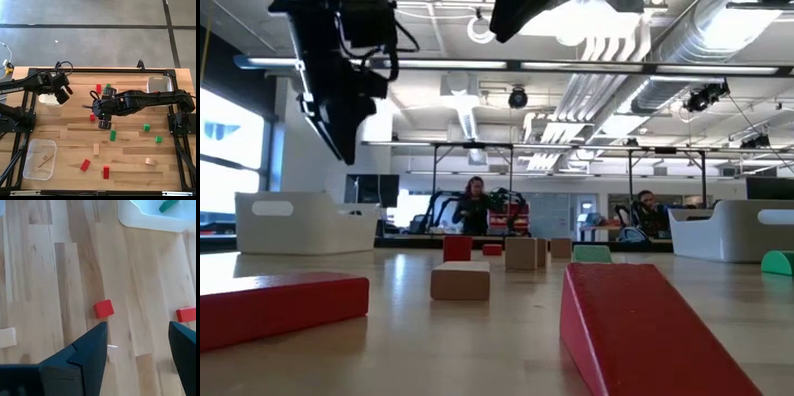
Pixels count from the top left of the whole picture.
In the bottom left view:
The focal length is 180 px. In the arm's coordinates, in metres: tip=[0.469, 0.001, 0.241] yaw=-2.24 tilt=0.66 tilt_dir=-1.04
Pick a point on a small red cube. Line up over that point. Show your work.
Small red cube: pixel (104, 309)
Where the gripper would land: (94, 338)
Offset right in the image ≈ 0.012 m
Offset up in the image ≈ 0.051 m
Image right, in the arm's axes = (cos(yaw), sin(yaw)) = (cos(-2.24), sin(-2.24)) = (-0.620, -0.784)
Image up, in the arm's axes = (-sin(yaw), cos(yaw)) = (0.784, -0.620)
Move = offset right × image right + offset up × image up = 0.012 × (-0.620, -0.784) + 0.051 × (0.784, -0.620) = (0.033, -0.041) m
Target = tip + move = (0.469, 0.001) + (0.033, -0.041) = (0.502, -0.040) m
Distance to move = √(0.033² + (-0.041)²) = 0.053 m
Lined up before moving (within 0.02 m)? 0.053 ≥ 0.02, so no
